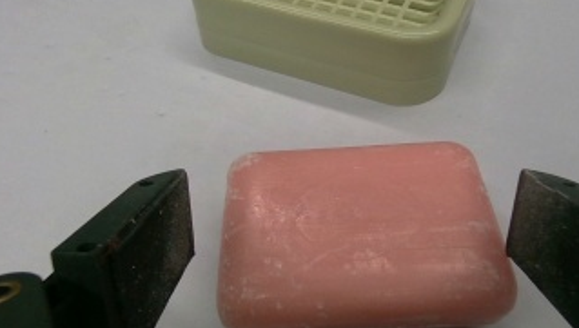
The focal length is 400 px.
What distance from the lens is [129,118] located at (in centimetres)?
17.7

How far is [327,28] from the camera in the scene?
153mm

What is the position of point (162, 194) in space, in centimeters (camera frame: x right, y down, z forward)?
(-2.6, 0.6, 8.2)

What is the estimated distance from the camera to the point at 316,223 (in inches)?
4.17

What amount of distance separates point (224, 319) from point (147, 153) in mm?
88

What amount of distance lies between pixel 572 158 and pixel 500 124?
0.096 feet

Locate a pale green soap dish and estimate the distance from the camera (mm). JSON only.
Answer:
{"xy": [338, 17], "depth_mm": 152}

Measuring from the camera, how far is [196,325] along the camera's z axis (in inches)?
4.81

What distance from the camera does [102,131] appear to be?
0.17m

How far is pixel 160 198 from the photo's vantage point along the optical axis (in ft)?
0.27

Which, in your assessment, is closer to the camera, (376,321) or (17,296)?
(17,296)

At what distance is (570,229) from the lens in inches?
2.81

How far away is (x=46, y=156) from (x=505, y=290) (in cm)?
17.4

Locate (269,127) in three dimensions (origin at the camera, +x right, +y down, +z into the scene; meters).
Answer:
(-0.008, -0.015, 0.166)

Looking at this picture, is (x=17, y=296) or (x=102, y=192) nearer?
(x=17, y=296)

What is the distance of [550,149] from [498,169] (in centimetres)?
2.4

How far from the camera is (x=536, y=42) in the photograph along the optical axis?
0.18 meters

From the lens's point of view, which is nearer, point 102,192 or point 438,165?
point 438,165
